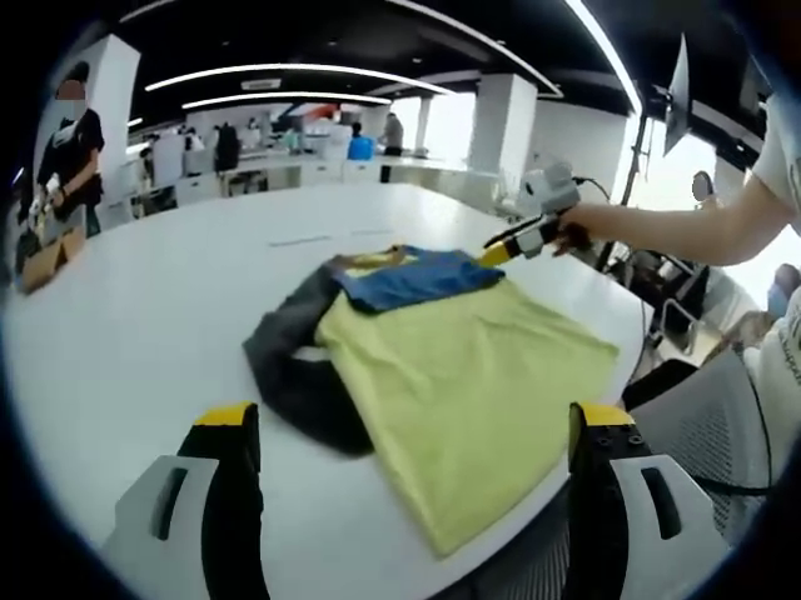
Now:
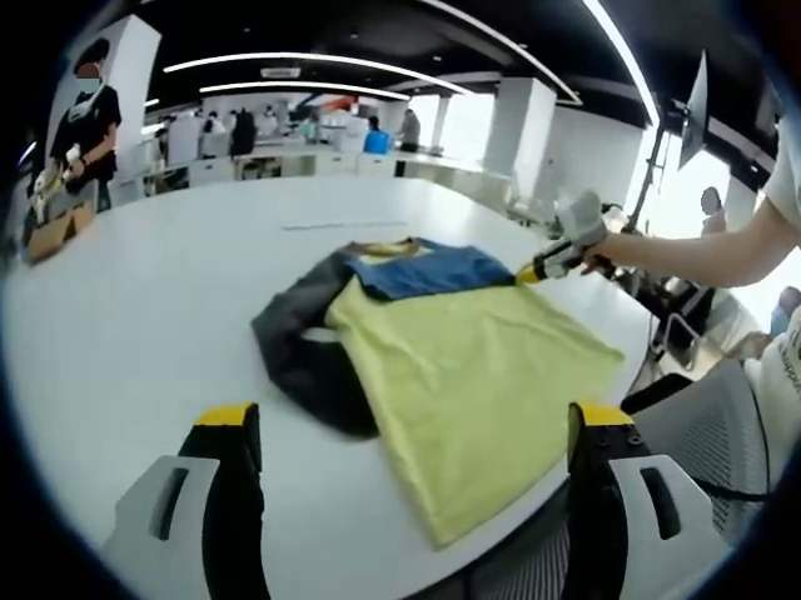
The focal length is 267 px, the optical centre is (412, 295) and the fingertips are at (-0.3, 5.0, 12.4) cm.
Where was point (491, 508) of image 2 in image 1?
[491, 514]
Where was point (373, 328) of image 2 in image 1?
[362, 342]
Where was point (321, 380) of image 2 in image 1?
[313, 400]
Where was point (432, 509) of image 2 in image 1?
[431, 520]
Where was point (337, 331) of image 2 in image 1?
[327, 349]
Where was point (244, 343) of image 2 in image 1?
[236, 365]
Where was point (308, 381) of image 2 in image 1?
[300, 401]
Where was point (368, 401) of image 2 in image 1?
[361, 418]
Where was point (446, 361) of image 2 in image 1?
[437, 371]
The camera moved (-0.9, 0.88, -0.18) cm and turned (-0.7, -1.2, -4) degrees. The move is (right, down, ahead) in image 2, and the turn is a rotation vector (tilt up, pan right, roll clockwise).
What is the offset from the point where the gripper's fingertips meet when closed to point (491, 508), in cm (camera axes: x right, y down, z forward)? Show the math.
In image 1: (491, 514)
Lens distortion: too large to triangulate
Depth by eye ≈ 14.4 cm
Right of the camera ≈ 5.9 cm
Down from the camera ≈ 15.8 cm
Offset = (right, down, depth) - fingertips = (5.9, 15.8, 14.4) - (-0.3, 5.0, 12.4) = (6.2, 10.8, 2.0) cm
If I closed now, would that point be between the fingertips? no
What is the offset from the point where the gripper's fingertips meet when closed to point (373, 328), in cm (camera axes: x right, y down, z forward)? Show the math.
In image 1: (362, 342)
Lens distortion: small
Without the rotation = (362, 342) rotated by (0.7, 1.2, 4) degrees = (365, 335)
Shift in x = 365 - 373 = -8 px, too small to triangulate
Depth by eye ≈ 28.8 cm
Right of the camera = (x - centre x) · depth / focal length = (373 - 412) · 28.8 / 267 = -4.2 cm
Down from the camera = (y - centre y) · depth / focal length = (328 - 295) · 28.8 / 267 = 3.6 cm
Offset = (right, down, depth) - fingertips = (-4.2, 3.6, 28.8) - (-0.3, 5.0, 12.4) = (-3.9, -1.4, 16.4) cm
If I closed now, would that point be between the fingertips? no
